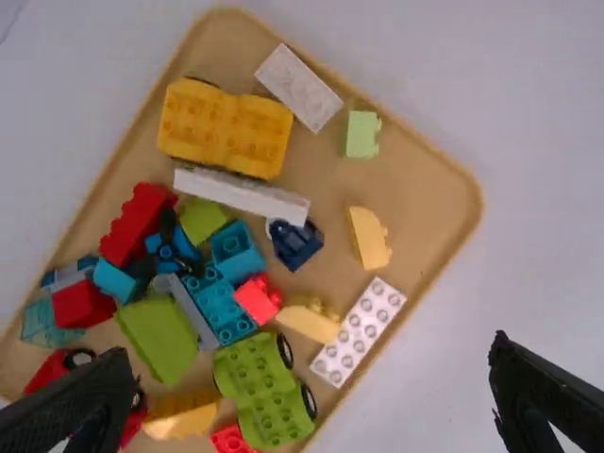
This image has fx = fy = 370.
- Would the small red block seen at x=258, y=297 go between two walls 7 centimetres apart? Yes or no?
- Yes.
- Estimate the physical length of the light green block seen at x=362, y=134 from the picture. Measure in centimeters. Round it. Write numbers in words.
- Three centimetres.
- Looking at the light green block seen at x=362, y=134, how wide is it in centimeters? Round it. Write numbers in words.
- Two centimetres.
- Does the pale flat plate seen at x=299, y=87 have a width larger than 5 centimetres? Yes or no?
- No.
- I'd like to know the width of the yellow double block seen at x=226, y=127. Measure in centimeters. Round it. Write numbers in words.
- Five centimetres.
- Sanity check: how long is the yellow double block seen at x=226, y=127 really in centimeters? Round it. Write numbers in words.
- Ten centimetres.
